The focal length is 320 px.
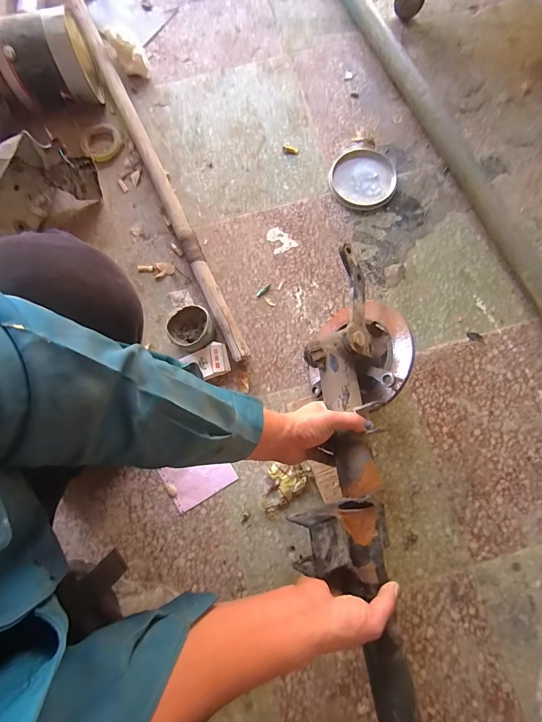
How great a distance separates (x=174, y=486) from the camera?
617mm

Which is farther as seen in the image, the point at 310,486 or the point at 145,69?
the point at 145,69

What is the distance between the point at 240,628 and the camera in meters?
0.33

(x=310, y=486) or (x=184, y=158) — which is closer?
(x=310, y=486)

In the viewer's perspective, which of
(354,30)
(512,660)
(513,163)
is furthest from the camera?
(354,30)

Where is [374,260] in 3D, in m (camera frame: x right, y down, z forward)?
(0.225, -0.218, 0.702)

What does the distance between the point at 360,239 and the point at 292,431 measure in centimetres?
49.2

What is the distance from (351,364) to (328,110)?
67.1 cm

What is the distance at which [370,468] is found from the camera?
45.1 centimetres

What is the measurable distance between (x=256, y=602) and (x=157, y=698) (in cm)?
13.1

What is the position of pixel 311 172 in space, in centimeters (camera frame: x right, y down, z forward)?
(9.4, -43.6, 74.6)

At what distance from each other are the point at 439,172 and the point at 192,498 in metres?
0.89

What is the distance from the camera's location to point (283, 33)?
823 mm

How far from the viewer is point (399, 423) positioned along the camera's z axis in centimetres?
63.3

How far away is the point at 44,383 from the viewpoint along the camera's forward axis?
19.6 cm

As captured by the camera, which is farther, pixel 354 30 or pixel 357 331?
pixel 354 30

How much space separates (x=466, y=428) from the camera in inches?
25.09

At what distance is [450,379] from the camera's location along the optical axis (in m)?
0.66

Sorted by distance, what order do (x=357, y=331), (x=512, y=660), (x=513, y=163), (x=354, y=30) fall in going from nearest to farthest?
1. (x=357, y=331)
2. (x=512, y=660)
3. (x=513, y=163)
4. (x=354, y=30)

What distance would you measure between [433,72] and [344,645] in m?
1.17

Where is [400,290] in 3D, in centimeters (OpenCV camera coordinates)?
(27.8, -15.3, 69.4)

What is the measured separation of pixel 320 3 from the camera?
85.1 centimetres

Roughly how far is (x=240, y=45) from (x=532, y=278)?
89.2cm
